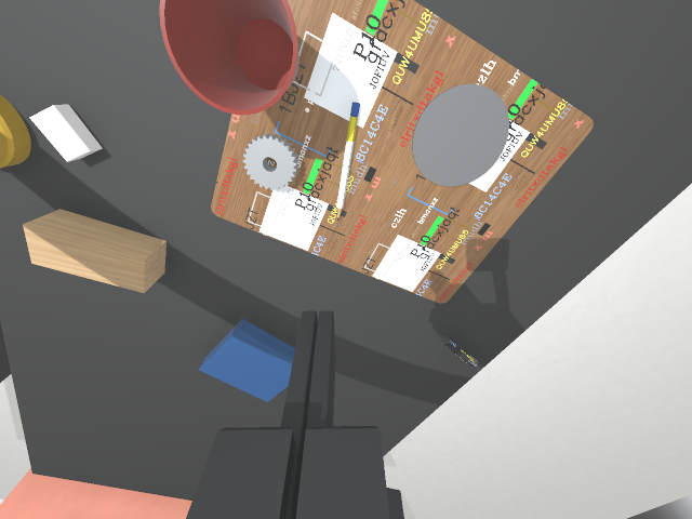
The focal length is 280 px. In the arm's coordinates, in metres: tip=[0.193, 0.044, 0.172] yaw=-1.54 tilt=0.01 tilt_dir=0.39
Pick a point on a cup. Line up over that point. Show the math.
Cup: at (233, 50)
Spot straight below the gripper: (337, 167)
Offset right in the image ≈ -0.094 m
Offset up in the image ≈ 0.112 m
Image right, in the arm's axes = (cos(yaw), sin(yaw)) = (cos(-1.54), sin(-1.54)) = (0.031, -1.000)
Image up, in the arm's axes = (-sin(yaw), cos(yaw)) = (1.000, 0.031)
Move = offset right × image right + offset up × image up = -0.094 × (0.031, -1.000) + 0.112 × (1.000, 0.031) = (0.109, 0.097) m
New position = tip + move = (0.193, 0.044) + (0.109, 0.097) = (0.302, 0.141) m
Length of the move = √(0.109² + 0.097²) = 0.146 m
Lined up already (within 0.02 m)? 0.146 ≥ 0.02, so no
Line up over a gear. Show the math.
Gear: at (262, 165)
Spot straight below the gripper: (337, 167)
Offset right in the image ≈ -0.082 m
Offset up in the image ≈ 0.008 m
Image right, in the arm's axes = (cos(yaw), sin(yaw)) = (cos(-1.54), sin(-1.54)) = (0.031, -1.000)
Image up, in the arm's axes = (-sin(yaw), cos(yaw)) = (1.000, 0.031)
Move = offset right × image right + offset up × image up = -0.082 × (0.031, -1.000) + 0.008 × (1.000, 0.031) = (0.005, 0.082) m
New position = tip + move = (0.193, 0.044) + (0.005, 0.082) = (0.198, 0.126) m
Length of the move = √(0.005² + 0.082²) = 0.082 m
Lined up already (within 0.02 m)? 0.082 ≥ 0.02, so no
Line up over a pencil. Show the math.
Pencil: at (347, 156)
Spot straight below the gripper: (337, 167)
Offset right in the image ≈ 0.012 m
Offset up in the image ≈ 0.015 m
Image right, in the arm's axes = (cos(yaw), sin(yaw)) = (cos(-1.54), sin(-1.54)) = (0.031, -1.000)
Image up, in the arm's axes = (-sin(yaw), cos(yaw)) = (1.000, 0.031)
Move = offset right × image right + offset up × image up = 0.012 × (0.031, -1.000) + 0.015 × (1.000, 0.031) = (0.015, -0.012) m
New position = tip + move = (0.193, 0.044) + (0.015, -0.012) = (0.208, 0.032) m
Length of the move = √(0.015² + (-0.012)²) = 0.019 m
Lined up already (within 0.02 m)? 0.019 < 0.02, so yes
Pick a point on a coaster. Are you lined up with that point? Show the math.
Coaster: at (461, 134)
Spot straight below the gripper: (337, 167)
Offset right in the image ≈ 0.137 m
Offset up in the image ≈ 0.035 m
Image right, in the arm's axes = (cos(yaw), sin(yaw)) = (cos(-1.54), sin(-1.54)) = (0.031, -1.000)
Image up, in the arm's axes = (-sin(yaw), cos(yaw)) = (1.000, 0.031)
Move = offset right × image right + offset up × image up = 0.137 × (0.031, -1.000) + 0.035 × (1.000, 0.031) = (0.039, -0.136) m
New position = tip + move = (0.193, 0.044) + (0.039, -0.136) = (0.232, -0.092) m
Length of the move = √(0.039² + (-0.136)²) = 0.141 m
Lined up (within 0.02 m)? 0.141 ≥ 0.02, so no
